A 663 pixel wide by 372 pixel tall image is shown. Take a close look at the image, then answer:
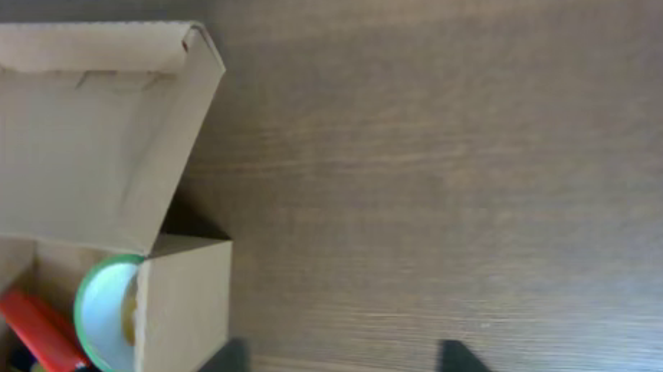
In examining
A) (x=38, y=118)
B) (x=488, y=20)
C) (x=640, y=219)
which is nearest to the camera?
(x=640, y=219)

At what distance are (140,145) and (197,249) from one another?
0.251ft

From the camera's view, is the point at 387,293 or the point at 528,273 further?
the point at 387,293

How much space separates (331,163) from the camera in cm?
34.0

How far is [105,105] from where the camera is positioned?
32.8cm

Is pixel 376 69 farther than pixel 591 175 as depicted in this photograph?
Yes

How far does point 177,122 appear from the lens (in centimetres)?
31.1

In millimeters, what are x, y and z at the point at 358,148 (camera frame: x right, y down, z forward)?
(20, -27, 335)

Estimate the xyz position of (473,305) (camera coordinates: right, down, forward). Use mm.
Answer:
(96, 80, 310)

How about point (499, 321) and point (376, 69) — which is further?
point (376, 69)

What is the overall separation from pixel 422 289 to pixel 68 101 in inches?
11.20

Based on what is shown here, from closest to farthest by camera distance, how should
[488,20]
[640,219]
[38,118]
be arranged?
1. [640,219]
2. [488,20]
3. [38,118]

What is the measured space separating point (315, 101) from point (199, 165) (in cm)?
10.7

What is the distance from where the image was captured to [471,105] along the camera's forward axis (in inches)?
12.32

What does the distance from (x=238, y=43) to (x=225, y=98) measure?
0.04m

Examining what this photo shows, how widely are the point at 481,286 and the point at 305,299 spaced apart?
12.5 centimetres

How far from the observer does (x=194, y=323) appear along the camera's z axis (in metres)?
0.32

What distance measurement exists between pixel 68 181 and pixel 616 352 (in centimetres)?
36.3

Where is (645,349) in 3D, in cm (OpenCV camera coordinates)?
(19.5, 10.2, 28.0)

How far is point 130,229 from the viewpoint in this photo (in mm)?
273

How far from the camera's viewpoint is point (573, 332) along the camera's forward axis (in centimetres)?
29.2

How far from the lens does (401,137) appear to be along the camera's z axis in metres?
0.33

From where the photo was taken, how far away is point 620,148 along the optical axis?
0.939 ft
